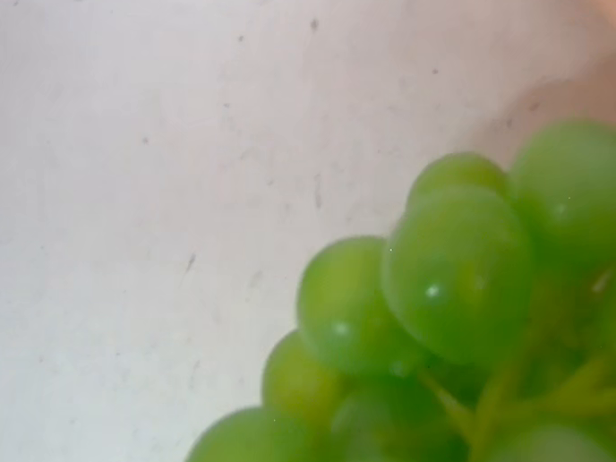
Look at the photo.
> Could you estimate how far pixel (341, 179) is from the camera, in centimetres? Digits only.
13.2
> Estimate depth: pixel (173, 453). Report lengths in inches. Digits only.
5.7
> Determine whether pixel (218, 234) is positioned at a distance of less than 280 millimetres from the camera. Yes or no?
yes
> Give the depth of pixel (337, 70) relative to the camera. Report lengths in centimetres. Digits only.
13.5
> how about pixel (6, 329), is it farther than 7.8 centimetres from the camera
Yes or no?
yes
